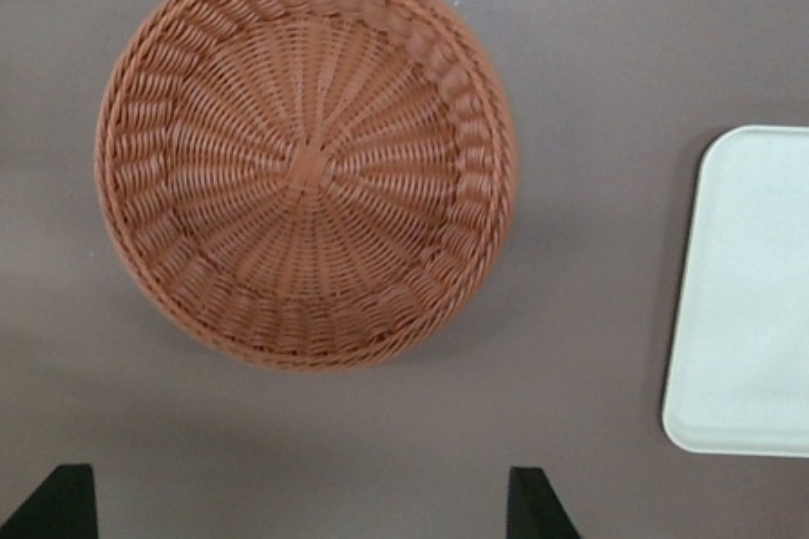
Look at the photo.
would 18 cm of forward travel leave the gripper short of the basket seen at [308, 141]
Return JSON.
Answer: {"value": true}
